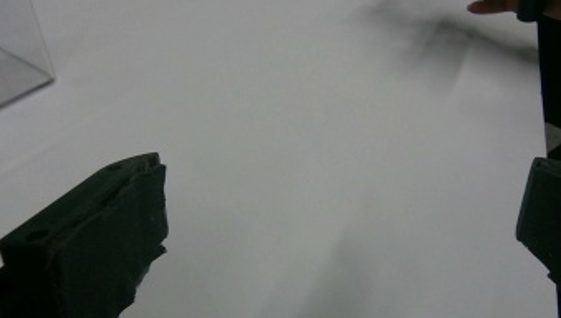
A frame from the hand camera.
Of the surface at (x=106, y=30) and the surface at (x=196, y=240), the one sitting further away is the surface at (x=106, y=30).
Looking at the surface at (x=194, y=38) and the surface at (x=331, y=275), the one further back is the surface at (x=194, y=38).
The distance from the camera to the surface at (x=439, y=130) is 0.257 m.
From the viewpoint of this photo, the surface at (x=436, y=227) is 0.195 m away.
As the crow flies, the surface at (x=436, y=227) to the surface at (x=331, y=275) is 0.071 m.
